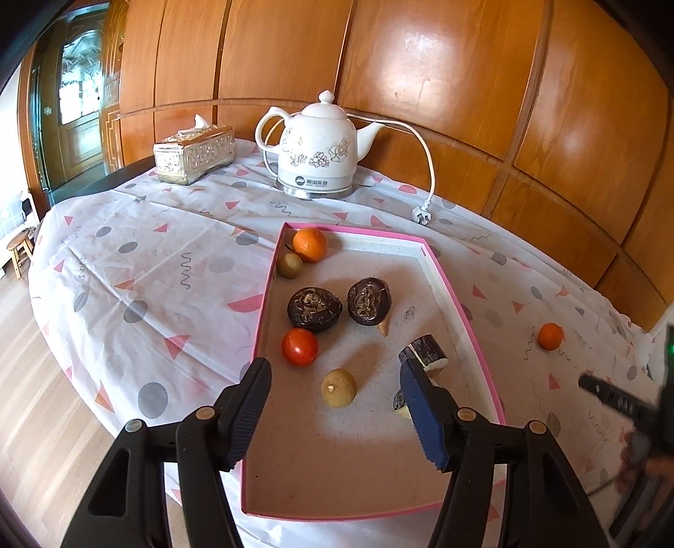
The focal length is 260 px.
Query: To make space for a caption beside the red tomato at (x=300, y=347), away from the loose plug, should the image be padded on the left or right edge?
Result: Left
Query: To nest the loose plug onto the white flowered kettle, which horizontal direction must the loose plug move as the camera sees it: right or left?
Result: Left
Query: Which of the small tan fruit at (x=289, y=264) or the white flowered kettle would a wiper moving upward from the image's bottom border reach sooner?
Result: The small tan fruit
